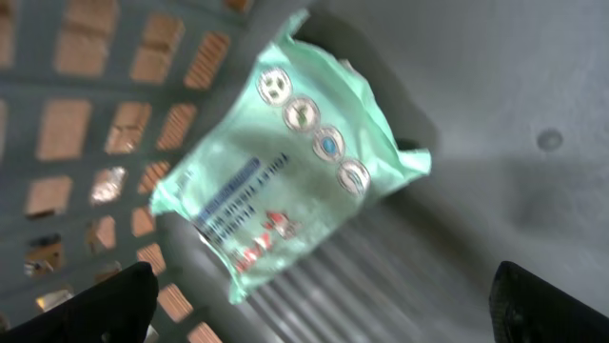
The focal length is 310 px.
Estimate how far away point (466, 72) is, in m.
0.109
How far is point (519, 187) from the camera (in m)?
0.111
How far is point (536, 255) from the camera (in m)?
0.113
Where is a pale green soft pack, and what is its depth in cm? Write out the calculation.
Position in the image: (299, 160)
Opposite edges: (201, 235), (369, 86)
Span in the image = √((369 - 201)² + (235 - 86)²) = 225 px
Actual span ≈ 9.9 cm
Depth = focal length · actual span / span in the image = 310 · 9.9 / 225 = 13.6 cm
